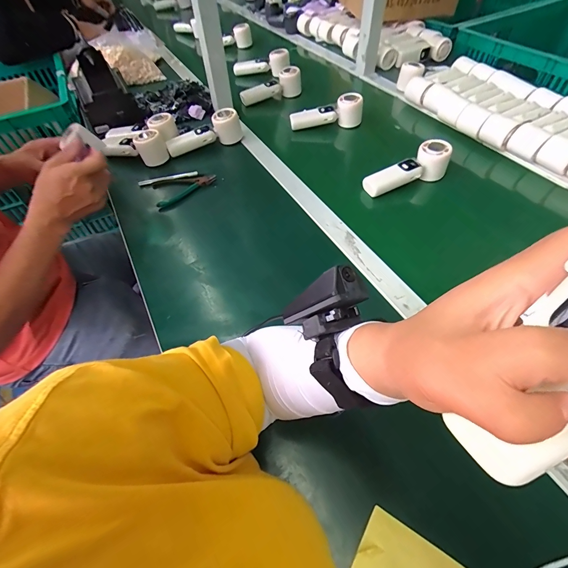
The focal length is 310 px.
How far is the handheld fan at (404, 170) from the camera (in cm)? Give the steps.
Edge pixels: (370, 196), (452, 146)
True size across the line of sight ≈ 18.0 cm
Apparent size = √((452 - 370)² + (196 - 146)²) = 96 px
Distance from the camera = focal length × true size / apparent size = 310 × 18.0 / 96 = 58.1 cm
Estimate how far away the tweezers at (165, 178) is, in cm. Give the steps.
Edge pixels: (137, 184), (198, 173)
True size across the line of sight ≈ 12.7 cm
Apparent size = √((198 - 137)² + (184 - 173)²) = 62 px
Distance from the camera = focal length × true size / apparent size = 310 × 12.7 / 62 = 63.5 cm
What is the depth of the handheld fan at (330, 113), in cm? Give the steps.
Edge pixels: (289, 115), (362, 112)
True size across the line of sight ≈ 17.2 cm
Apparent size = √((362 - 289)² + (115 - 112)²) = 73 px
Distance from the camera = focal length × true size / apparent size = 310 × 17.2 / 73 = 73.0 cm
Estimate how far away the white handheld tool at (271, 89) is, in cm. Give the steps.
Edge pixels: (239, 94), (301, 82)
True size across the line of sight ≈ 16.7 cm
Apparent size = √((301 - 239)² + (94 - 82)²) = 63 px
Distance from the camera = focal length × true size / apparent size = 310 × 16.7 / 63 = 82.2 cm
